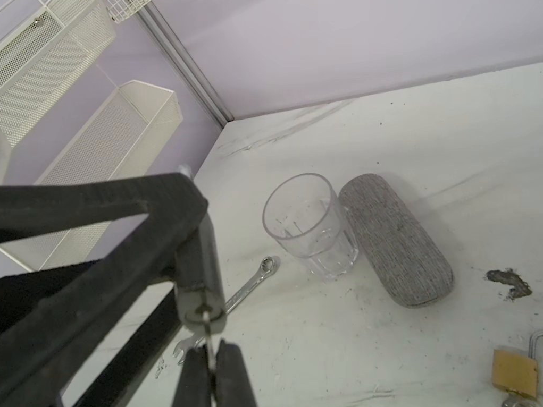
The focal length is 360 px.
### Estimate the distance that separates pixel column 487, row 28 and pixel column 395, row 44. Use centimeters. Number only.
10.8

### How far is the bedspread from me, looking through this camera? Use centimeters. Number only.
not in frame

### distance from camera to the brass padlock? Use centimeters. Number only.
30.7

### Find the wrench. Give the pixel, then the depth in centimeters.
column 251, row 279, 48.8 cm

